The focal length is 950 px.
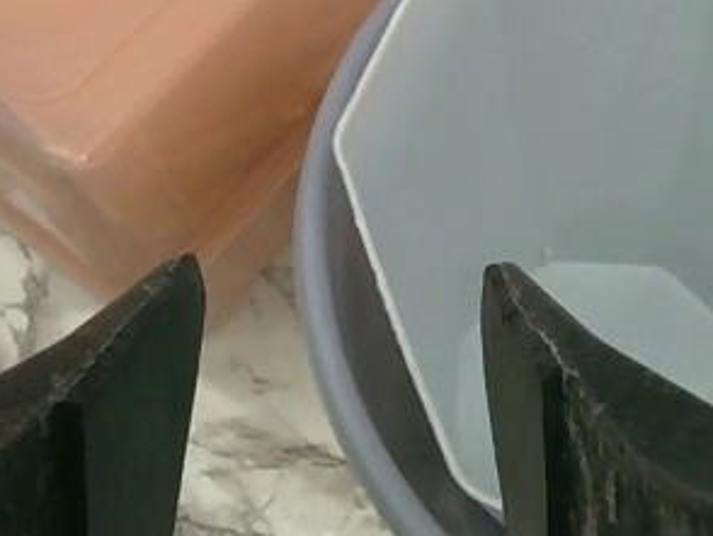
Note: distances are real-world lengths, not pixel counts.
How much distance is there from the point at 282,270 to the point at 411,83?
29.0 centimetres

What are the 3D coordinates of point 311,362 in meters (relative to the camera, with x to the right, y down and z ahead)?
(-0.011, 0.023, 0.241)

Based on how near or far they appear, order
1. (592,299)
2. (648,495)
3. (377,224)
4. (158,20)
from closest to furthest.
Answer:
(648,495) < (377,224) < (158,20) < (592,299)

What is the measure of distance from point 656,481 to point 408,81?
20.4 cm

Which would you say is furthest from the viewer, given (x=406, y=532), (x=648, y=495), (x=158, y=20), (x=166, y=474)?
(x=158, y=20)

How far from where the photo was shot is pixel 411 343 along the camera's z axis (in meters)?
0.221

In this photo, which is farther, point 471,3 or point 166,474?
point 471,3

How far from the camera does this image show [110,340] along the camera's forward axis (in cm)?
10.9

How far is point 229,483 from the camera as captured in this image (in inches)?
19.87

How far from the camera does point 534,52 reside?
0.329 meters

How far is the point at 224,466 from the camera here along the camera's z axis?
1.666 ft

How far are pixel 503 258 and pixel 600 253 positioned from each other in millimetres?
71

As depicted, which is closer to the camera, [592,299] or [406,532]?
[406,532]

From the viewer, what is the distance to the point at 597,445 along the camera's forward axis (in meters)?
0.080

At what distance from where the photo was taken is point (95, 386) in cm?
9.7

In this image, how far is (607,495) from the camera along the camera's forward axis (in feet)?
0.220

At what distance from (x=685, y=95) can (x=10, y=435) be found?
13.28 inches

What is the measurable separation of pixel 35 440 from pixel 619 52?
11.83 inches

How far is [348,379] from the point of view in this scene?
9.26 inches

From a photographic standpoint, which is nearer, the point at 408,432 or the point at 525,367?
the point at 525,367

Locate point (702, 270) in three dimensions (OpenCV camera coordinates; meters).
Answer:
(0.176, 0.001, 0.483)

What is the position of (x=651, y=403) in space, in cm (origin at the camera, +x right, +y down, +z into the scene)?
(2.7, 1.2, 8.9)

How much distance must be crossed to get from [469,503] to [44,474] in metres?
0.163
